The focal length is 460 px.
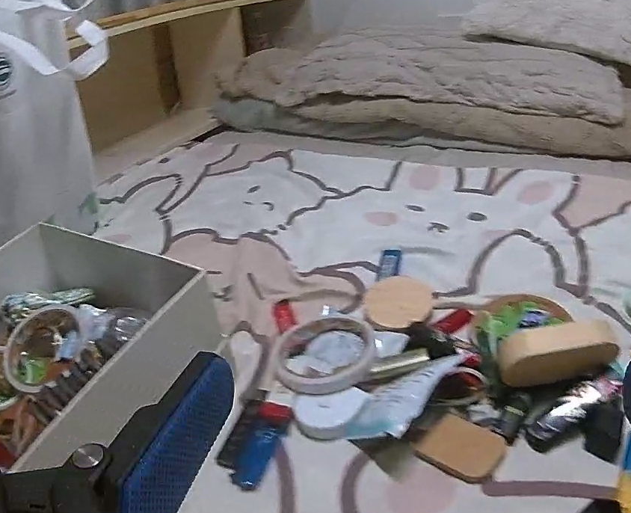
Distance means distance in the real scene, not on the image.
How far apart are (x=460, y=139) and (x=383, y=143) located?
142 millimetres

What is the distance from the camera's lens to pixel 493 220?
1.775ft

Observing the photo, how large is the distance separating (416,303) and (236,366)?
178 millimetres

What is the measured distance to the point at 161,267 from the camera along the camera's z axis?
0.38 m

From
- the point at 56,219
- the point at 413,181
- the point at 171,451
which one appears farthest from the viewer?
the point at 413,181

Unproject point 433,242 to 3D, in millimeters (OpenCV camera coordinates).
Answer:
(138, -16, 530)

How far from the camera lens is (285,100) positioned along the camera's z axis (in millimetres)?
900

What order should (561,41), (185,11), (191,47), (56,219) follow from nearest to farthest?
1. (56,219)
2. (561,41)
3. (185,11)
4. (191,47)

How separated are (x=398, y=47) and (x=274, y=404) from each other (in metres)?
0.73

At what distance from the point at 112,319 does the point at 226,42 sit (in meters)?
0.87

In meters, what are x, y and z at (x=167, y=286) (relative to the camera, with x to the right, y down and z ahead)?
(-0.130, 0.027, 0.387)

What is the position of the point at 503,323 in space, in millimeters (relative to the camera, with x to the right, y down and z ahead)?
(164, 61, 381)

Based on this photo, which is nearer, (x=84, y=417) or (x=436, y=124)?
(x=84, y=417)

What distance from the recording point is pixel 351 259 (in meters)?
0.54

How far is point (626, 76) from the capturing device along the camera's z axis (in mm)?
716

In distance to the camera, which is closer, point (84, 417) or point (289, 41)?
point (84, 417)

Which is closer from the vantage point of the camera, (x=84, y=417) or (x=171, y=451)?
(x=171, y=451)

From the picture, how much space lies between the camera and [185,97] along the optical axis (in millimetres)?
1201

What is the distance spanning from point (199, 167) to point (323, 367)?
0.55m

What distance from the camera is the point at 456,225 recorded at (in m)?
0.55

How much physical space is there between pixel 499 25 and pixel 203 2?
641mm

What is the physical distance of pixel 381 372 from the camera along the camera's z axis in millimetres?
364

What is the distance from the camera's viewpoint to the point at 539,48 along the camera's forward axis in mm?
754
